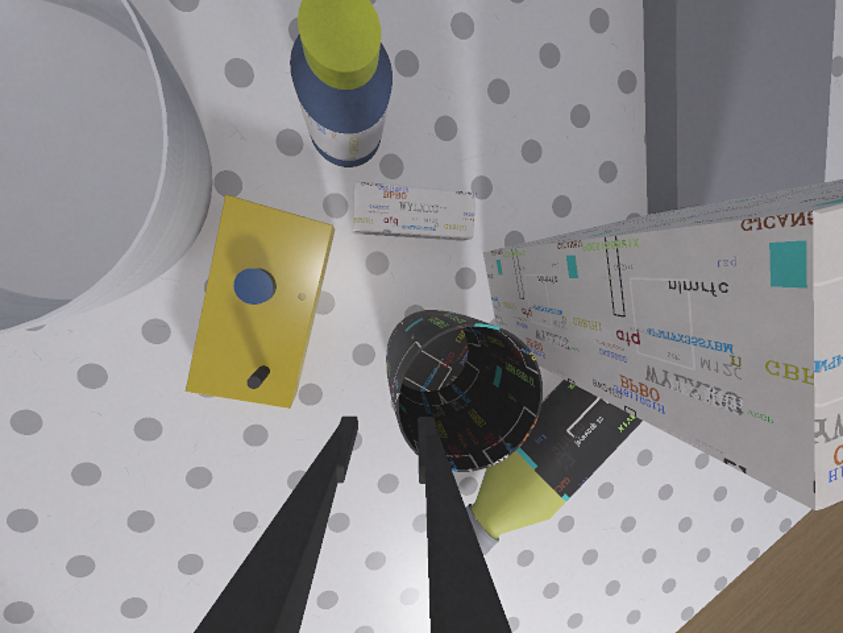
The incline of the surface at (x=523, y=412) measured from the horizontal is 90°.
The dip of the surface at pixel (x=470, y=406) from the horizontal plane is 87°.
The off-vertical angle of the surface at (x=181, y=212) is 5°.
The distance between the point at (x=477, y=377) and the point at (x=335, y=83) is 0.180 metres.
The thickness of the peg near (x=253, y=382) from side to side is 0.007 metres.
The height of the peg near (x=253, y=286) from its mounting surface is 0.009 metres.
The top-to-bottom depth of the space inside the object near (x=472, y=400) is 0.092 metres.
